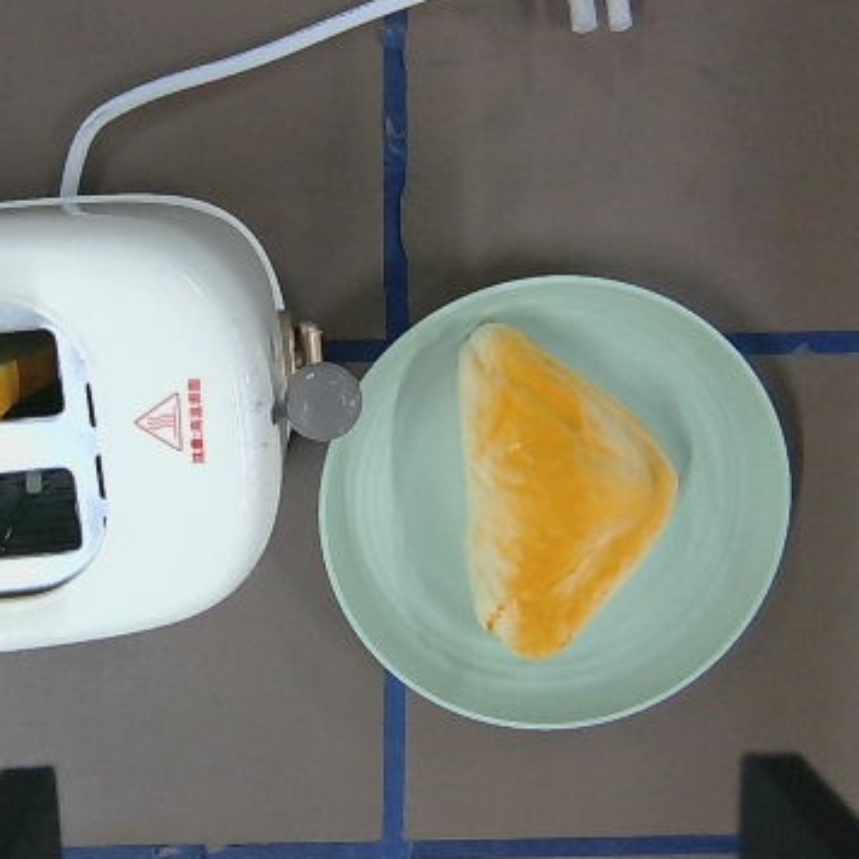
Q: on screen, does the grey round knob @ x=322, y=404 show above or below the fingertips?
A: above
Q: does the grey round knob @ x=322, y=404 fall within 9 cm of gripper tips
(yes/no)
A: no
